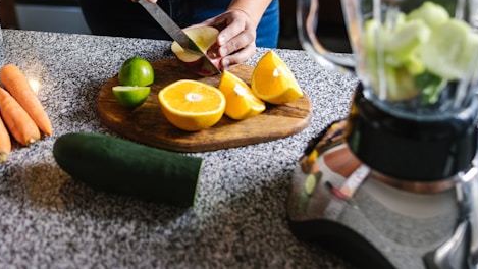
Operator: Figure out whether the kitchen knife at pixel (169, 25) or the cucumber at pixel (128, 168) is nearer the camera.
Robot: the cucumber
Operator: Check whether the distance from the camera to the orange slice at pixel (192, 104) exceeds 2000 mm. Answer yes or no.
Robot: No
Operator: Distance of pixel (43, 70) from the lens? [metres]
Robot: Around 1.188 m.
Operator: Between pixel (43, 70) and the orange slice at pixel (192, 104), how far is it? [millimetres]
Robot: About 238 mm apart.
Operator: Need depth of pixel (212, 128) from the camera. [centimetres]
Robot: Roughly 106.7 cm.
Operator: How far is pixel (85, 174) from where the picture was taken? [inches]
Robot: Roughly 38.4 in.
